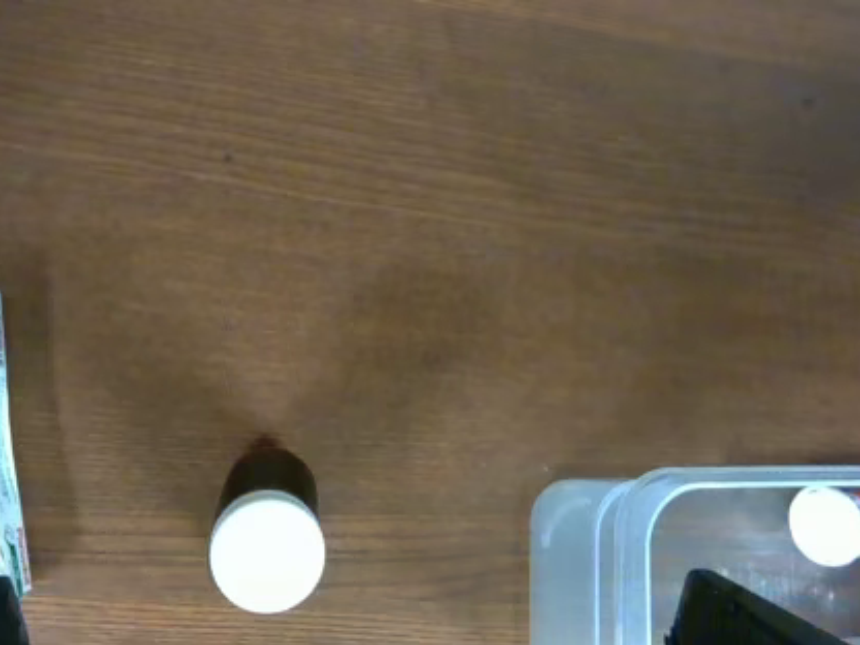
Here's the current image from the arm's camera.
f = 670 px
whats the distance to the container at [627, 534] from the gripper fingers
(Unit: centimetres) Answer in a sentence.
Right now, the container at [627, 534] is 14.5 cm from the gripper tips.

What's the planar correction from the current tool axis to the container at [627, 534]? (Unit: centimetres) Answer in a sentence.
The in-plane displacement from the gripper axis to the container at [627, 534] amounts to 8.6 cm right and 6.6 cm down.

